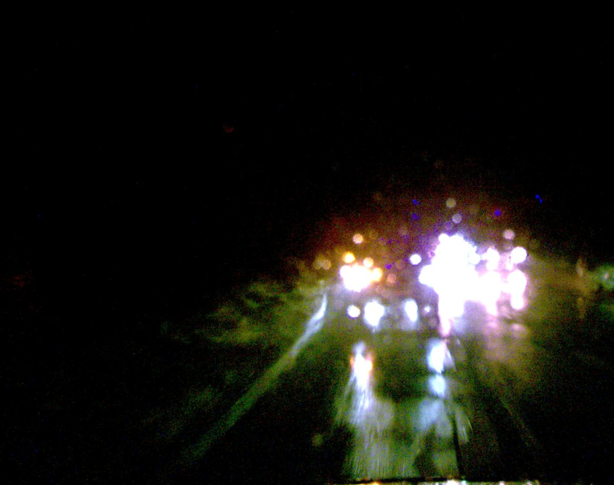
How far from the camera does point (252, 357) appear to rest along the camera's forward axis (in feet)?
19.2

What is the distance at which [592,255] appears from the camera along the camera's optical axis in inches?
436

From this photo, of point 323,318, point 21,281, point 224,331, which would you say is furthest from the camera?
point 21,281

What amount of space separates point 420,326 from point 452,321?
84 cm

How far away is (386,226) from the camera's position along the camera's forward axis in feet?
27.2

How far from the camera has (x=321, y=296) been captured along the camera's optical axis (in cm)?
1261

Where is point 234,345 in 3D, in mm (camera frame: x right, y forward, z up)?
(-965, 6702, -1422)

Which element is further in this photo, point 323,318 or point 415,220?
point 323,318

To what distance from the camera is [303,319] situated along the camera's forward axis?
8.65 metres

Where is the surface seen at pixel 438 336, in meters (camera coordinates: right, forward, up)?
(2.16, 7.33, -1.60)

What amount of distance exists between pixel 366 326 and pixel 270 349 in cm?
273

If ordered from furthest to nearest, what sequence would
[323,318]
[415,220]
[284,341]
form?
[323,318] > [415,220] > [284,341]

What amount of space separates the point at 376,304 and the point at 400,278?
65 cm

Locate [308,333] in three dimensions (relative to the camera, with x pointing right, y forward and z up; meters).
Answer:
(0.03, 7.85, -1.54)

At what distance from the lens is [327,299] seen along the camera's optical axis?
11838mm

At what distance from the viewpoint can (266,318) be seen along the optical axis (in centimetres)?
876

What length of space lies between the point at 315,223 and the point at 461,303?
28.9 m

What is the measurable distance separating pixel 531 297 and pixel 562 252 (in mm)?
54696

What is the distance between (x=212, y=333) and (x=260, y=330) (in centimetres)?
72

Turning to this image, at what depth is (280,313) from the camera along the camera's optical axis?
965 centimetres

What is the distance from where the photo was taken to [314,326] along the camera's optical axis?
28.5 ft

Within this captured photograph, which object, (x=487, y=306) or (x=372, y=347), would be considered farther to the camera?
(x=487, y=306)

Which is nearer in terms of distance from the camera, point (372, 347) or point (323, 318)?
point (372, 347)
